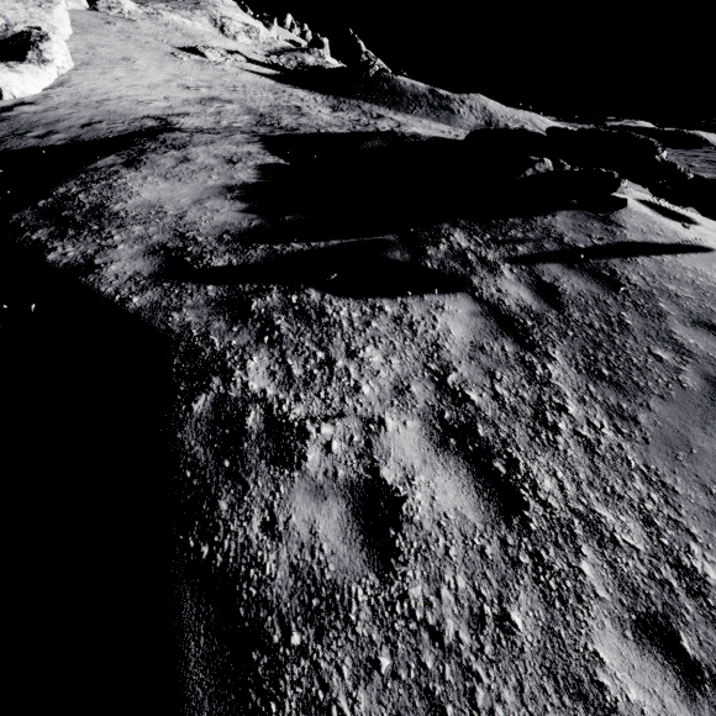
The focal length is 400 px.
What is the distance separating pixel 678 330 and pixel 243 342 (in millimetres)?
5305

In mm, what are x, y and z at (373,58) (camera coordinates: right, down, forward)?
(1371, -27153, 35697)

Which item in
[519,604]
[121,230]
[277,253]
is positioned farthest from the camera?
[121,230]

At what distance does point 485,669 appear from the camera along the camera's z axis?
7.53ft

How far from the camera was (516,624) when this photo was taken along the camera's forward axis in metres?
2.49

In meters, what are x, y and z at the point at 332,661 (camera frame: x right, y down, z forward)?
(-0.14, 1.67, 2.19)

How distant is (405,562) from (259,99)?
105 feet

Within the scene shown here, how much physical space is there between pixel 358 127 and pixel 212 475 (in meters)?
25.4

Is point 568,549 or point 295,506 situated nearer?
point 295,506

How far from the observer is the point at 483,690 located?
2.23 meters

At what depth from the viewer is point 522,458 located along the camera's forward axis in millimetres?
3403

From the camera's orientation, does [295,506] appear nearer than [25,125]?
Yes

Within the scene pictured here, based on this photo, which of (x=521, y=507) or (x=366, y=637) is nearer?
(x=366, y=637)

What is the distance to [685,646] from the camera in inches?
104

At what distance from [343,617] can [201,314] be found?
284 centimetres

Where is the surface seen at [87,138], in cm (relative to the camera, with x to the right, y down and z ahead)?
(-973, -785, 1402)

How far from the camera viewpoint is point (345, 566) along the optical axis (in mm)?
2515

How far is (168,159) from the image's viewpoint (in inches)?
346

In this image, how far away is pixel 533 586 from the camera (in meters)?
2.67

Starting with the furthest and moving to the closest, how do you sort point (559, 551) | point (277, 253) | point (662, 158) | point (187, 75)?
point (187, 75) > point (662, 158) > point (277, 253) > point (559, 551)

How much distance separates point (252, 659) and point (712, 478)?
4.11m

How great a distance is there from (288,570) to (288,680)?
53cm

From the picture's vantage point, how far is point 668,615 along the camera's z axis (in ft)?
9.01
